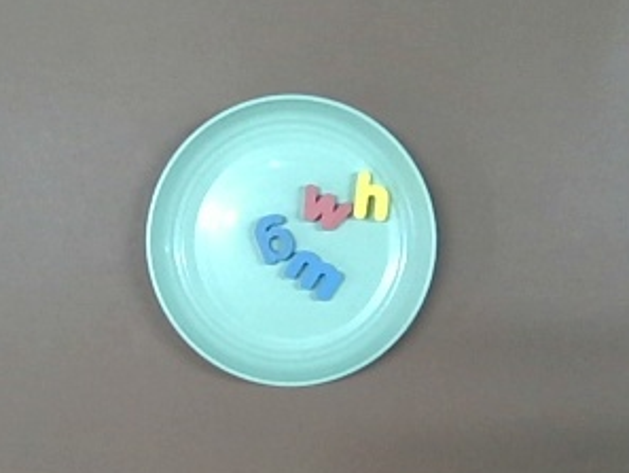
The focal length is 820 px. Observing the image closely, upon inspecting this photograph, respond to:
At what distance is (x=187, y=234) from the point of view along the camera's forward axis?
1.919ft

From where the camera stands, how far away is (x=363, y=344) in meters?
0.58

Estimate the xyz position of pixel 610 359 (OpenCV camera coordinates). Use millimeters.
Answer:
(215, 90, 603)

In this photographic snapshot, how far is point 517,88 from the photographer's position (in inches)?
23.80

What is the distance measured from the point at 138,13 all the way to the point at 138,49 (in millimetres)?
25

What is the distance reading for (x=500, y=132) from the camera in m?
0.60

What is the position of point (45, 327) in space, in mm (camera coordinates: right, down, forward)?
(-198, 67, 589)

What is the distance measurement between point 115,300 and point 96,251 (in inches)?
1.49

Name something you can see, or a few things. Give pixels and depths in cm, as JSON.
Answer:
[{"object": "green plate", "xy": [202, 291], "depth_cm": 58.6}]

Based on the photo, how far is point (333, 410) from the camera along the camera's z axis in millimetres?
595

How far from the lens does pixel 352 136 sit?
1.925 ft

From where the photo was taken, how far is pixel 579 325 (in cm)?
60.3

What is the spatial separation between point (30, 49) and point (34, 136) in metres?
0.06

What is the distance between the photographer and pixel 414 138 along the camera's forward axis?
0.60 meters

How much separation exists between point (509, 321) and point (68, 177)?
0.34 metres
